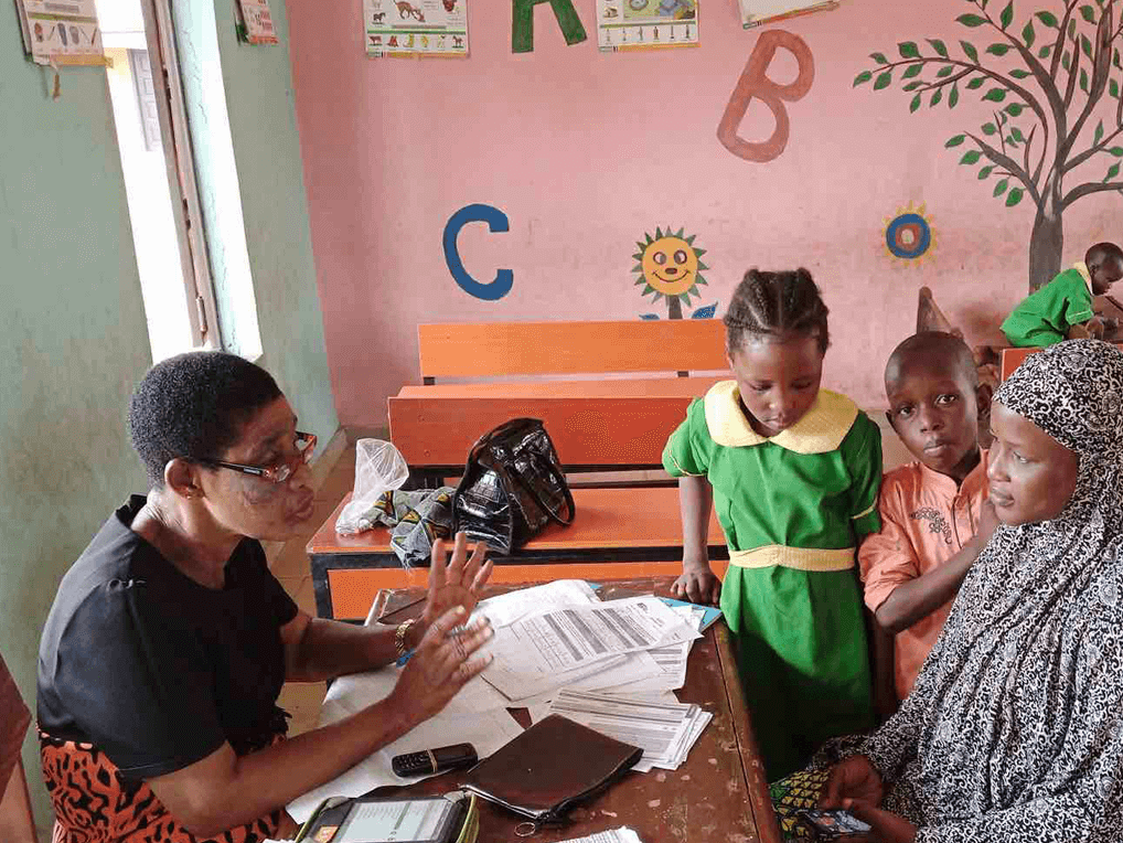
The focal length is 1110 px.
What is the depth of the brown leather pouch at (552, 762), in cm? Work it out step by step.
Edges: (461, 786), (642, 750)
True size ≈ 25.3 cm
Size in the image = √((642 - 461)² + (786 - 750)²) = 185 px
Distance = focal length · true size / size in the image = 1110 · 25.3 / 185 = 151.8 cm
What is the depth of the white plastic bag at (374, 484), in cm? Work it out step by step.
Edges: (378, 439), (353, 534)
True size ≈ 29.5 cm
Size in the image = √((378 - 353)² + (534 - 439)²) = 98 px
Distance = focal length · true size / size in the image = 1110 · 29.5 / 98 = 334.1 cm
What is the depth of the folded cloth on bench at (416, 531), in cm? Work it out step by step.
Edges: (369, 525), (453, 525)
True size ≈ 23.0 cm
Size in the image = 453 - 369 = 84 px
Distance = focal length · true size / size in the image = 1110 · 23.0 / 84 = 303.9 cm
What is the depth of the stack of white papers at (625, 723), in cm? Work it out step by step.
Edges: (561, 689), (679, 766)
True size ≈ 21.4 cm
Size in the image = √((679 - 561)² + (766 - 689)²) = 141 px
Distance = focal length · true size / size in the image = 1110 · 21.4 / 141 = 168.5 cm
